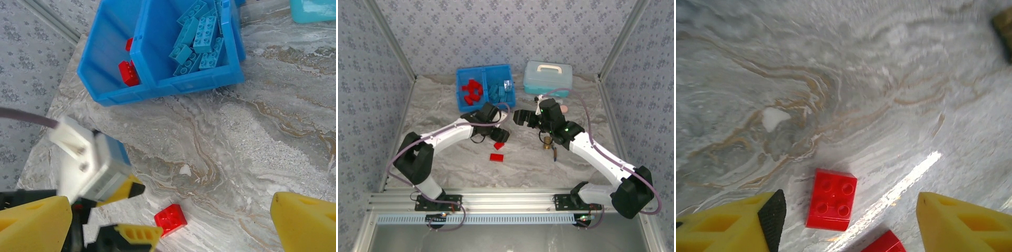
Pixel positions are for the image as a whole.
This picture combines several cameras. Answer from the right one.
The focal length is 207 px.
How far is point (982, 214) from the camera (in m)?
0.068
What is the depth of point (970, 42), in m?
0.204
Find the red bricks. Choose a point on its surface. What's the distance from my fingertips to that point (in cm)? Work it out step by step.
Where the fingertips would meet: pixel (849, 203), depth ≈ 9.3 cm
Red bricks: pixel (832, 199), depth ≈ 15.5 cm
Forward = object depth - fingertip depth = 15.5 - 9.3 = 6.2 cm
Right of the fingertips ≈ -1.2 cm
Down from the fingertips ≈ 2.0 cm
Distance = √(forward² + right² + down²) = √(6.2² + (-1.2)² + 2.0²) = 6.6 cm
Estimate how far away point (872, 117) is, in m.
0.182
